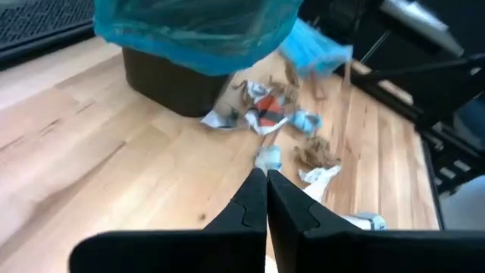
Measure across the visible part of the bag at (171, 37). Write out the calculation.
Real size ≈ 18.1 cm
Opposite edges: (104, 37), (284, 37)
Size in the image = 284 − 104 = 180 px
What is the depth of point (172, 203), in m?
0.298
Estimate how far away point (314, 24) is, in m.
0.685
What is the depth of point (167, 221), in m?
0.284
